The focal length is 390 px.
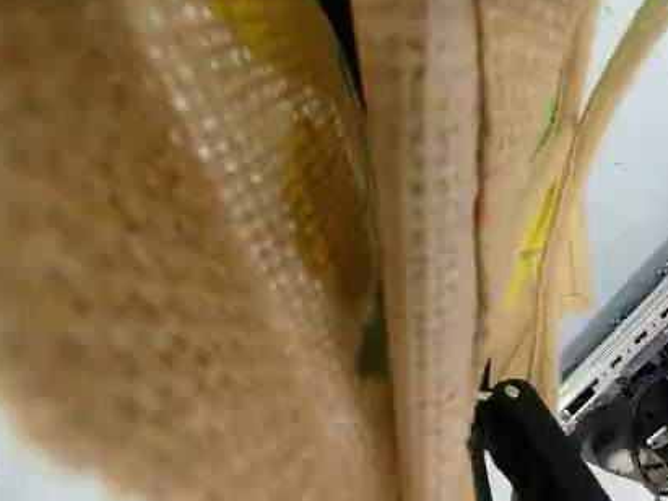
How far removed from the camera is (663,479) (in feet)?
1.607

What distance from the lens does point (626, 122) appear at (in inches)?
16.04

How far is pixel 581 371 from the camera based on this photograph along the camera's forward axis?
530 millimetres

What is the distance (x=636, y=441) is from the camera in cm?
46.8

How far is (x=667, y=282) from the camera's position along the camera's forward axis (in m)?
0.436

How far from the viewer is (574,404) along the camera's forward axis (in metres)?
0.535

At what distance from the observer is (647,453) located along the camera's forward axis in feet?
1.543

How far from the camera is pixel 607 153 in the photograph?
0.429 metres

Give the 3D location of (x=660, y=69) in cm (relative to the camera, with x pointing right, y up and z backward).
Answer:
(37.8, 21.3, -37.2)

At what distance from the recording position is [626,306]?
0.527 meters
